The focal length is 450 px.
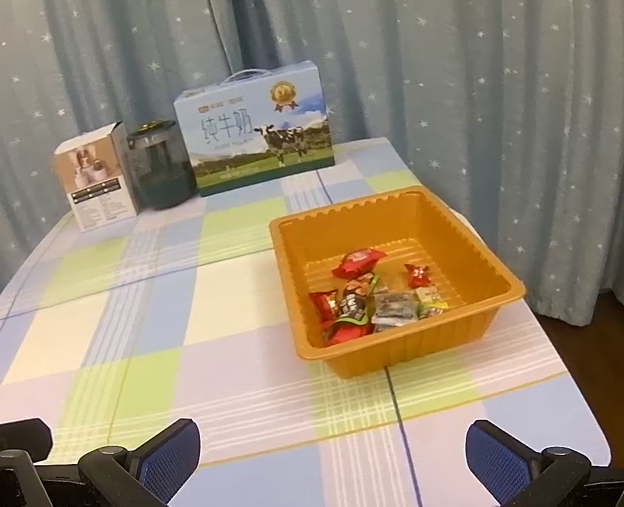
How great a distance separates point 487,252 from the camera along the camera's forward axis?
17.43 inches

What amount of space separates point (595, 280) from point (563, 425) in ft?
3.781

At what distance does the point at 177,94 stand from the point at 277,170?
14.77 inches

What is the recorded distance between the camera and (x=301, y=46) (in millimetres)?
939

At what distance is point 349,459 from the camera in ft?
1.127

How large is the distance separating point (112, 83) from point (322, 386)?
901mm

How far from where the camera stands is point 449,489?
0.300 m

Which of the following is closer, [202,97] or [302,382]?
[302,382]

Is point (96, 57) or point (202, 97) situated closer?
point (202, 97)

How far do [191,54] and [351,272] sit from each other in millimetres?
651

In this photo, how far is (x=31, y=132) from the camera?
966 millimetres

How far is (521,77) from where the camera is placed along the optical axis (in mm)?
1054

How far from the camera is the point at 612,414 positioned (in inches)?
42.02

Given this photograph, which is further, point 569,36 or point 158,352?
point 569,36

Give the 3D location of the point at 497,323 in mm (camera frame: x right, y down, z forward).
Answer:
(193, 69, 440)

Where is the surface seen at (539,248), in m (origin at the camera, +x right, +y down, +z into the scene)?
(0.717, -0.035, 1.316)

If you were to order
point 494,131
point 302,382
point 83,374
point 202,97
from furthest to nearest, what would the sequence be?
1. point 494,131
2. point 202,97
3. point 83,374
4. point 302,382

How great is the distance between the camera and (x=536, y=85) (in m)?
1.063

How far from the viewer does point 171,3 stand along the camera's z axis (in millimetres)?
819

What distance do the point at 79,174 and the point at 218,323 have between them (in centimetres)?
52.0

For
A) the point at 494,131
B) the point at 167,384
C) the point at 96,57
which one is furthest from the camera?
the point at 494,131

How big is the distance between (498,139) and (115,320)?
1.061m

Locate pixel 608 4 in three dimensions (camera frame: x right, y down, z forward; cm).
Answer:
(72.3, -66.6, 84.0)
